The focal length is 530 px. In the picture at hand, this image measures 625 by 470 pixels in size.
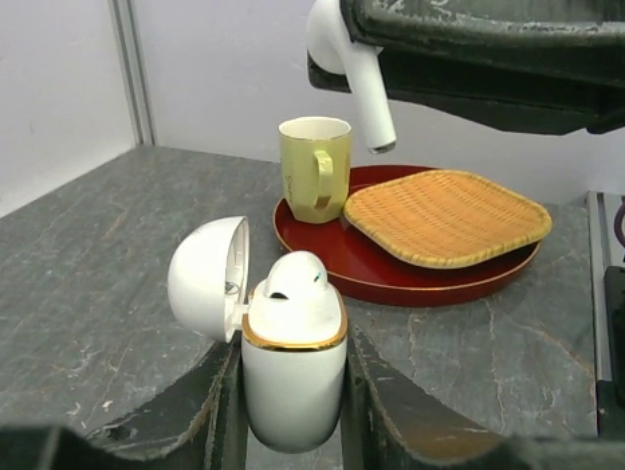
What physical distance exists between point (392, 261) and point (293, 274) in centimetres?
45.2

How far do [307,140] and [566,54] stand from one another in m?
0.48

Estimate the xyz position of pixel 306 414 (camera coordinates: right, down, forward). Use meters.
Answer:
(-0.001, 0.037, 0.106)

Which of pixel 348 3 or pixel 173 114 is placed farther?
pixel 173 114

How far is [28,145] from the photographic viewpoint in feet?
2.44

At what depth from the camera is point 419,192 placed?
67.6 cm

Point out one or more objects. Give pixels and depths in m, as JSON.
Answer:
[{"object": "small white charging case", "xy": [294, 379], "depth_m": 0.103}]

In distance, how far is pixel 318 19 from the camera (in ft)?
0.32

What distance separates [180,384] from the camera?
9.7cm

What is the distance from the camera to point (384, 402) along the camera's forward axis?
0.09 m

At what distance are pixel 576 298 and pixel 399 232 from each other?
192 mm

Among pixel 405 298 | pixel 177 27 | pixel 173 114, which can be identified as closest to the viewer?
pixel 405 298

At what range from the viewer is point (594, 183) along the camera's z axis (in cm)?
71.9

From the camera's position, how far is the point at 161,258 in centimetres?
58.7

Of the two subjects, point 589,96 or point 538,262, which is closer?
point 589,96

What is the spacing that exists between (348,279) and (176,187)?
362 mm

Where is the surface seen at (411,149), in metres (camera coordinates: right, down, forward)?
(0.145, -0.125, 0.785)

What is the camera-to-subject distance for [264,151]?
2.874 ft
